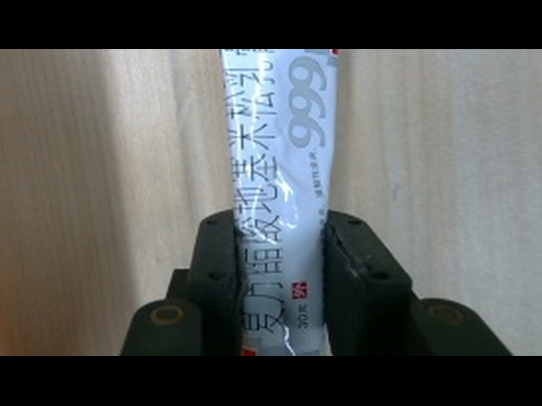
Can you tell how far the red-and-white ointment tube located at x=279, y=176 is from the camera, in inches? 3.3 in
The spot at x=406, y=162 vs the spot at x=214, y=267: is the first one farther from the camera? yes
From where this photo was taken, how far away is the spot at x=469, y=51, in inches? 4.9 in
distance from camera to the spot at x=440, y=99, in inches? 4.9 in
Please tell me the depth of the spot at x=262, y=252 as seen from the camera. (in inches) 3.3 in
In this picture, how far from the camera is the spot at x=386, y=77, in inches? 4.9 in
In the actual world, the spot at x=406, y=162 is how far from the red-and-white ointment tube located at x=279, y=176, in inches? 2.1 in
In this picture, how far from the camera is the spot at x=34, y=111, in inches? 4.8 in
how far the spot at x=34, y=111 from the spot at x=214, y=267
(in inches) 3.4 in
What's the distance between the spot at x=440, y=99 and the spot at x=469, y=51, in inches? 0.6 in
